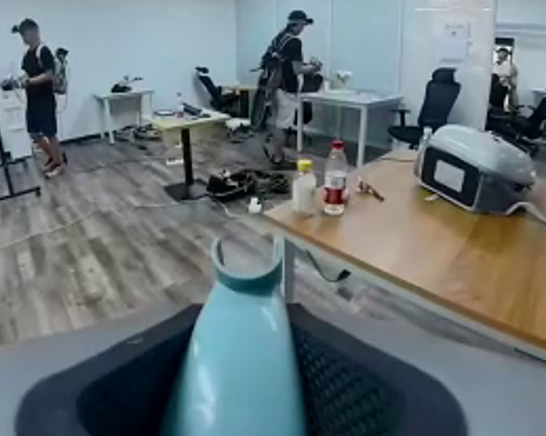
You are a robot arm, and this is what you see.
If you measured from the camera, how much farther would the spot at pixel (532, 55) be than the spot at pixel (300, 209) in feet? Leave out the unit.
8.2
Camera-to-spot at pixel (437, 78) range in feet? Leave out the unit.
10.4
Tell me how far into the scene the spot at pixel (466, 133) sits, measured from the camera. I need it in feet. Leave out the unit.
3.2
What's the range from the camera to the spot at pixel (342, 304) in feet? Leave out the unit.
5.7
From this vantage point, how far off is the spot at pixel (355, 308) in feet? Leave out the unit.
5.6
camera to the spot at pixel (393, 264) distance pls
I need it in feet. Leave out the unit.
2.6
